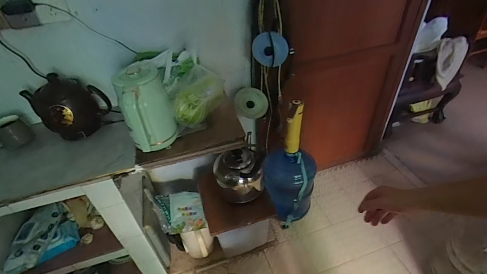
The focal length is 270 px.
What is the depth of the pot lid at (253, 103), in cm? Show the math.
Endpoints: (234, 103), (268, 103)
Physical size ≈ 15.2 cm
Size in pixels = 268 - 234 = 34 px
Distance = focal length · physical size / size in pixels = 270 · 15.2 / 34 = 120.7 cm
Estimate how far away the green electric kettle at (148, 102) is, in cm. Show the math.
Endpoints: (130, 65), (160, 150)
Physical size ≈ 27.7 cm
Size in pixels = √((160 - 130)² + (150 - 65)²) = 90 px
Distance = focal length · physical size / size in pixels = 270 · 27.7 / 90 = 83.1 cm
